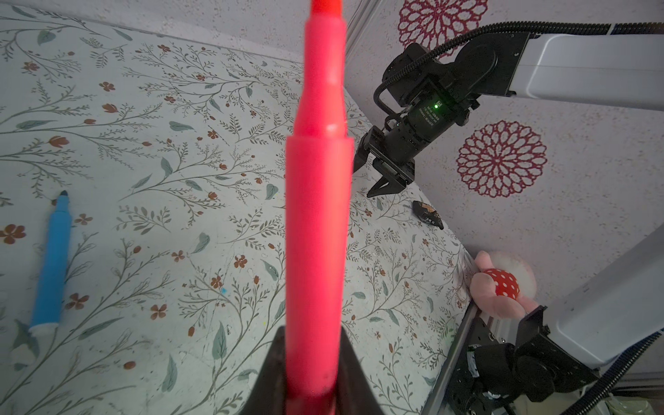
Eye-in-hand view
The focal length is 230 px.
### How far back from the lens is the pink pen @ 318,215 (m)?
0.054 metres

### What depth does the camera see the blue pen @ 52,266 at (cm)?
19.6 centimetres

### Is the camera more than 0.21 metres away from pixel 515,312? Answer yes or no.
yes

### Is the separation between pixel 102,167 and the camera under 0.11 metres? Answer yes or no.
no

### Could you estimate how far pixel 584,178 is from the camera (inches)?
18.5 inches

